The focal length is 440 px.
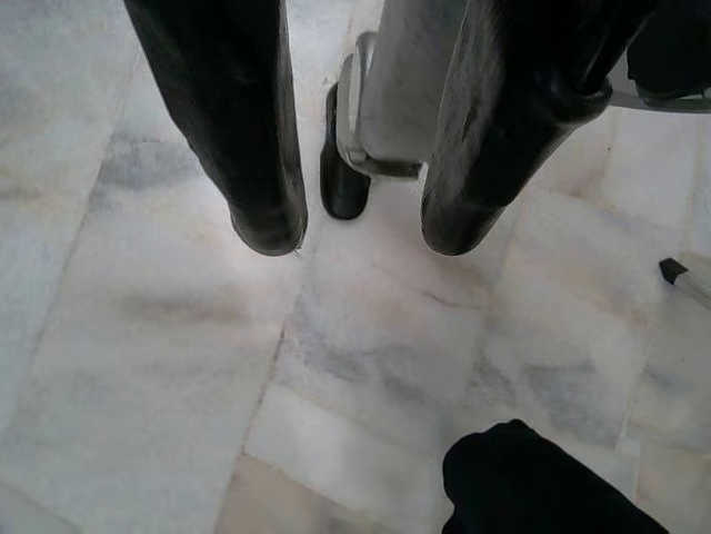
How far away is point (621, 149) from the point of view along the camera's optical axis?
660 mm

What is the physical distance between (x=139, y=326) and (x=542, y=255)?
0.593 metres

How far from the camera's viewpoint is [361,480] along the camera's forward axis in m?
0.651

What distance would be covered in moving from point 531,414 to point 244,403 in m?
0.430

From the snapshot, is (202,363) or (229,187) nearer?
(229,187)

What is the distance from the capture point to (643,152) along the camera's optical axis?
0.663 meters

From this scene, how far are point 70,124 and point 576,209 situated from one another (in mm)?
731

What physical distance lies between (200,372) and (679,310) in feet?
2.404

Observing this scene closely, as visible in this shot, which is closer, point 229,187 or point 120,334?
point 229,187

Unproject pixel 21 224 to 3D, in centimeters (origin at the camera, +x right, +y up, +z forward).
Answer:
(-45.6, 6.8, 59.9)

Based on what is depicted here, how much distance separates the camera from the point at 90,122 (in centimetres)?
60.1

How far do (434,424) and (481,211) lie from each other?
62.8 cm

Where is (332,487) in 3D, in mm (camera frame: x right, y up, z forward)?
(-33, -315, 649)

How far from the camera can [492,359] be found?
0.660 meters

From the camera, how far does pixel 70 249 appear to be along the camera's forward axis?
604mm

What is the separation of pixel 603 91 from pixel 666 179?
753 mm

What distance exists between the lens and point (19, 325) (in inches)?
23.78

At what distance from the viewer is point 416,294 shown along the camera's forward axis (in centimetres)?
64.4

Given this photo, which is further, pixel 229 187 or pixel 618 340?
pixel 618 340

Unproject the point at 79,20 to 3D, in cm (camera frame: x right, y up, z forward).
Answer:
(-37.2, 34.2, 59.3)

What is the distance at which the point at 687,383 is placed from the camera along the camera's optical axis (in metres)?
0.692
